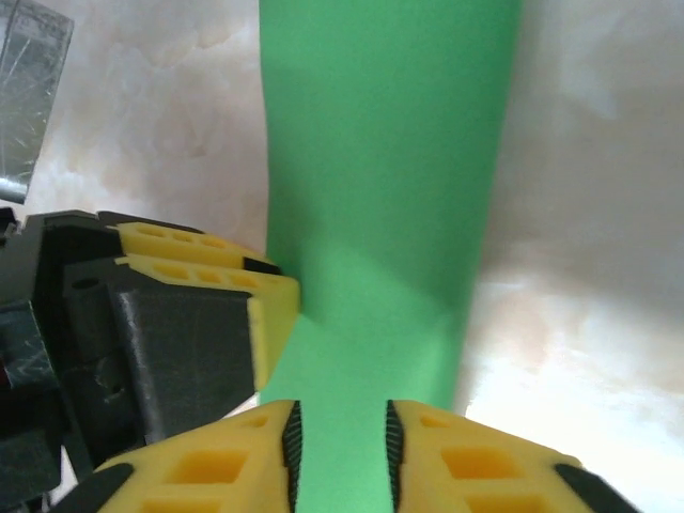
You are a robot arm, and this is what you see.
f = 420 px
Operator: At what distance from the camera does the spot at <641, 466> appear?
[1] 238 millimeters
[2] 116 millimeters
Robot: 2
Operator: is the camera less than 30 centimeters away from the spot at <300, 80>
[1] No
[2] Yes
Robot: 2
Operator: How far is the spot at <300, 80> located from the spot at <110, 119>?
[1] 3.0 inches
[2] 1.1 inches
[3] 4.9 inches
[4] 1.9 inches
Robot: 3
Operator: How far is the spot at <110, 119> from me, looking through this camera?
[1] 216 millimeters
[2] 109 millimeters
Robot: 1
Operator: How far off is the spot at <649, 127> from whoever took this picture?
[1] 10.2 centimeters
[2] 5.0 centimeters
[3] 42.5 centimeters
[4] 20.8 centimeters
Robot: 1
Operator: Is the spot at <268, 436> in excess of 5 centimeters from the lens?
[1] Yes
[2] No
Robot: 1
